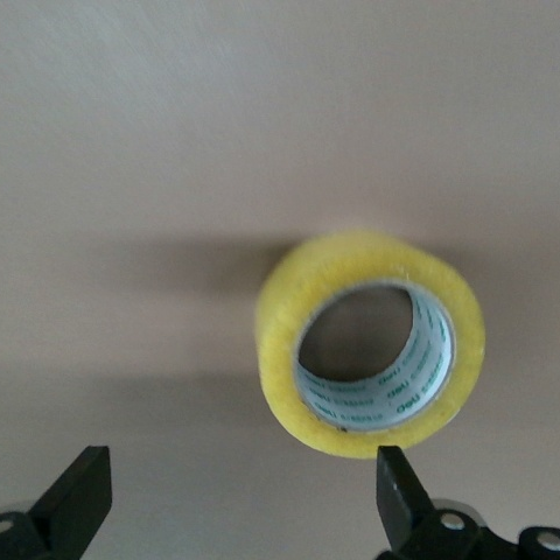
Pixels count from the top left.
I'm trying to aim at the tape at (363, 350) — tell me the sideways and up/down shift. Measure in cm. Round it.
6 centimetres to the right, 2 centimetres up

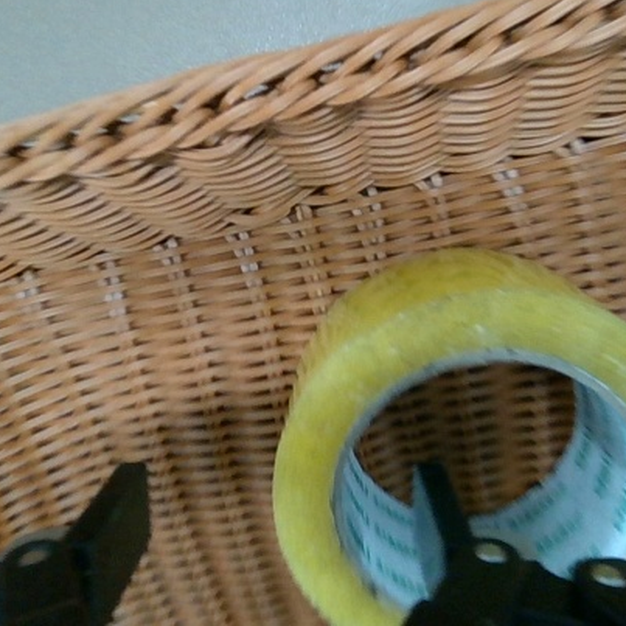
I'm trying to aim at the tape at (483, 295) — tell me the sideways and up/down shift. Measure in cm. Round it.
5 centimetres to the right, 6 centimetres up

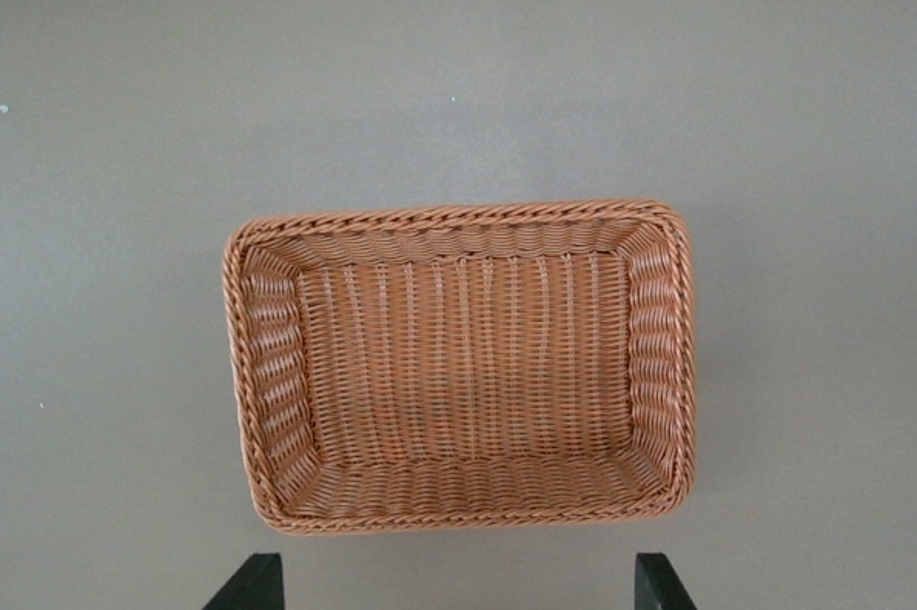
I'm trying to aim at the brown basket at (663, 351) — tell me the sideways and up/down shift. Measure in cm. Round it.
14 centimetres to the right, 3 centimetres up

